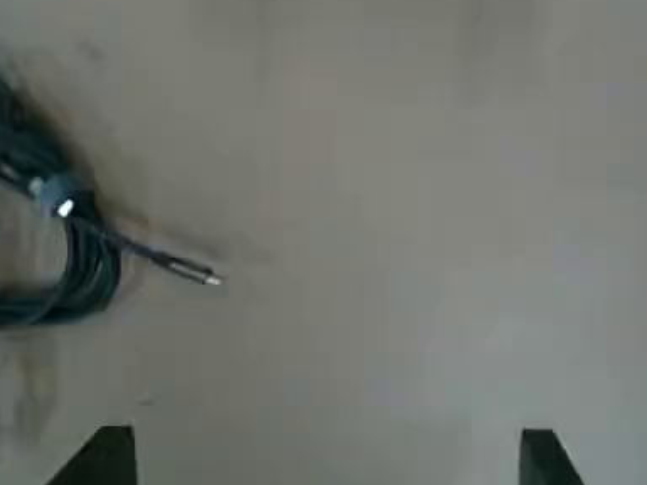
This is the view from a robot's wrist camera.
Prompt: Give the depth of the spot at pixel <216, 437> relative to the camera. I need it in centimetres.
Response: About 39.3 centimetres.

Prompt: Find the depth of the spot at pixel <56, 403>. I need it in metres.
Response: About 0.414 metres.

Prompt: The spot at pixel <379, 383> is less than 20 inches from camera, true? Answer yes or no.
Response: Yes.

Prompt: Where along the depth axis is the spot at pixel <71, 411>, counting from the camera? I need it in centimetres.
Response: About 41.2 centimetres.

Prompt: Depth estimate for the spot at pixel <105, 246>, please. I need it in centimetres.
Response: About 36.6 centimetres.

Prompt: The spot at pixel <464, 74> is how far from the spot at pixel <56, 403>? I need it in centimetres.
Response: About 31.1 centimetres.

